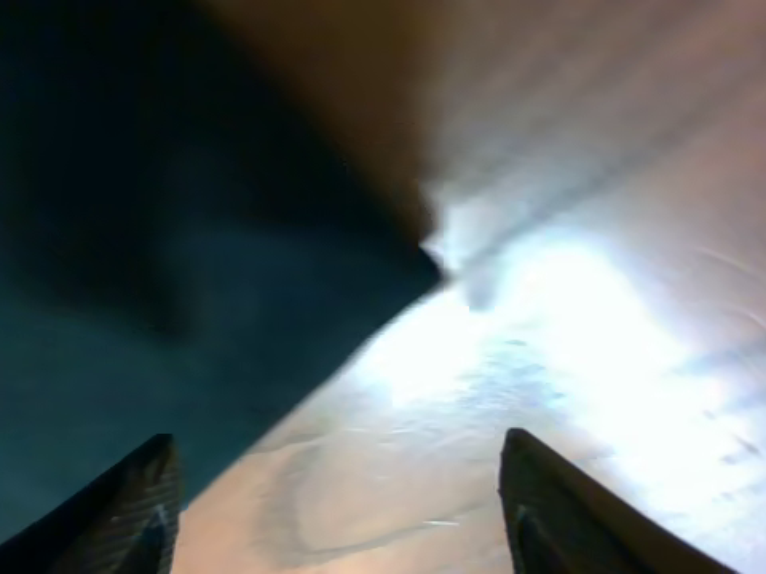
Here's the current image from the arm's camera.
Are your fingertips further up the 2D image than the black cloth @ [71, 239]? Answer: No.
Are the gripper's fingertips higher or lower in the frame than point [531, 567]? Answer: In the frame, the gripper's fingertips appear higher than point [531, 567].
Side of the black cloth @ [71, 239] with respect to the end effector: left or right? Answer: left
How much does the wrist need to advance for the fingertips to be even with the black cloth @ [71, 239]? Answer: About 1.0 in along the axis.
